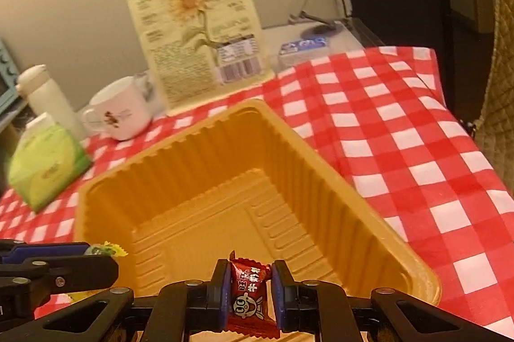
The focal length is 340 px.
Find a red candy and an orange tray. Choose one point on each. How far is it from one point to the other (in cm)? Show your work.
Red candy: pixel (250, 317), depth: about 12.0 cm
Orange tray: pixel (237, 182), depth: about 35.8 cm
Difference in the image plane: about 5.6 cm
Depth difference = 35.8 - 12.0 = 23.8 cm
Total distance = sqrt(difference in the image plane^2 + depth difference^2) = sqrt(5.6^2 + 23.8^2) = 24.4 cm
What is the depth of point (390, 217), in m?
0.262
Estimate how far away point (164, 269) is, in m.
0.301
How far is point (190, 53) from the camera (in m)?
0.500
